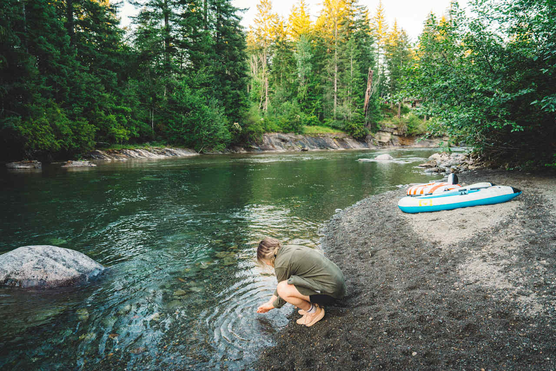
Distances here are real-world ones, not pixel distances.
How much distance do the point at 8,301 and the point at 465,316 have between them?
6.83m

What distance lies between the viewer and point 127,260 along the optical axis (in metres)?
6.61

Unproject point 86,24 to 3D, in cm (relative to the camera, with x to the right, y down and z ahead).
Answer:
(-2286, -1917, 3525)

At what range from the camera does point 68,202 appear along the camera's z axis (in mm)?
11820

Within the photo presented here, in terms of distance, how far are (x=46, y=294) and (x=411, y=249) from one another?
6789 millimetres

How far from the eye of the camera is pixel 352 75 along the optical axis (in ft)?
196

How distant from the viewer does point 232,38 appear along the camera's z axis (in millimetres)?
44375

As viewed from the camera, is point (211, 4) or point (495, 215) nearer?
point (495, 215)

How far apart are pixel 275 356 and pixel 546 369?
2663 mm

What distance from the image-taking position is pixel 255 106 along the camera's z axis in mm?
51375

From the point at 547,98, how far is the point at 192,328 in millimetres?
10207

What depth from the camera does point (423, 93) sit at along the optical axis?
11.2 metres

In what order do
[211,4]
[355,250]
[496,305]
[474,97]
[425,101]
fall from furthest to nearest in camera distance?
[211,4]
[425,101]
[474,97]
[355,250]
[496,305]

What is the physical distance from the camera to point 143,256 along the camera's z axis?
6.81m

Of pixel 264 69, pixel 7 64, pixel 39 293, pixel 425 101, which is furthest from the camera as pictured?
pixel 264 69

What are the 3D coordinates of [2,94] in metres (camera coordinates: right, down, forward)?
(-19.54, -6.49, 20.95)

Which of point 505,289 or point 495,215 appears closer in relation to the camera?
point 505,289

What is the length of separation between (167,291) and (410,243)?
497 centimetres

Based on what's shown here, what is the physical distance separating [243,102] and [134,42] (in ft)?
55.7

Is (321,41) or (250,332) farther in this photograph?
(321,41)

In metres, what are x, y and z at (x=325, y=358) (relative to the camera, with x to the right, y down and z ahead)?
(0.55, 1.98, 3.38)

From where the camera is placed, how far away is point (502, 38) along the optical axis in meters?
10.1

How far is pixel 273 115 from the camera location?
54781mm
